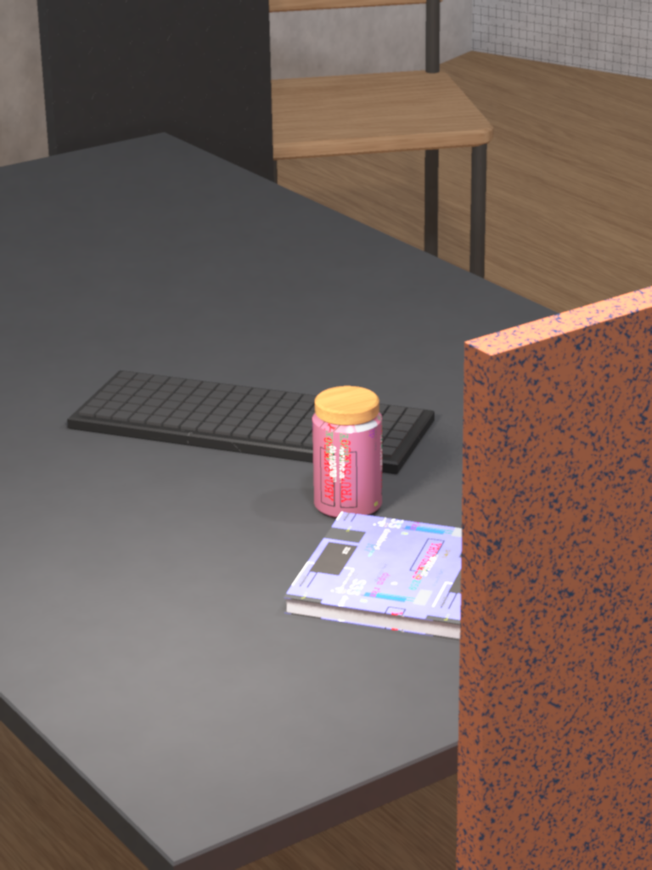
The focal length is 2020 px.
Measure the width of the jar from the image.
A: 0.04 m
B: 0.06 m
B
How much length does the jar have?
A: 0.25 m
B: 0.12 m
B
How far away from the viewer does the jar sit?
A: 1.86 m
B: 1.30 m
A
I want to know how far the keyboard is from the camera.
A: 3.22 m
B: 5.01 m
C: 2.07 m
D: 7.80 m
C
